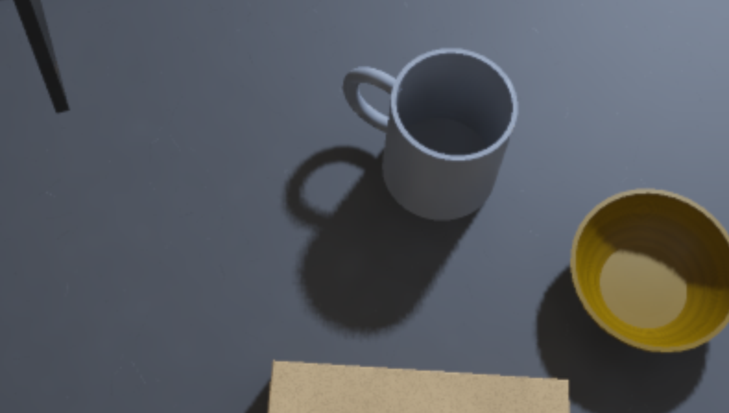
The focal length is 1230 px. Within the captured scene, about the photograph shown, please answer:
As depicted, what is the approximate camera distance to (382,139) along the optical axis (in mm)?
830

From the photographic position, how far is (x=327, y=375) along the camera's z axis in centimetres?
73.4

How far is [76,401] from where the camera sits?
74.9 cm

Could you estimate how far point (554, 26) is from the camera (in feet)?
2.87

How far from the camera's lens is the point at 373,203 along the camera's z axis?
811 millimetres

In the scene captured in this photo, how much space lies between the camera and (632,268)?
0.80 meters

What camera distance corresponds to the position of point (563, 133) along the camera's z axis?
0.84 metres

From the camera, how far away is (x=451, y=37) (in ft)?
2.84

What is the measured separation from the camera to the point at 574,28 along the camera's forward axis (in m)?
0.87
